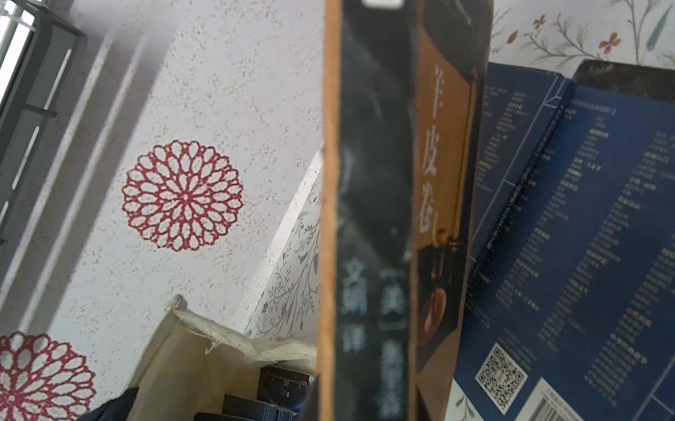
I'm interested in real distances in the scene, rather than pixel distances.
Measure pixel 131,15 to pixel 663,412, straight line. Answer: 0.641 m
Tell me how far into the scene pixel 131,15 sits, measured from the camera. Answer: 0.524 m
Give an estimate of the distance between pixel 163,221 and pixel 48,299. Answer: 0.187 m
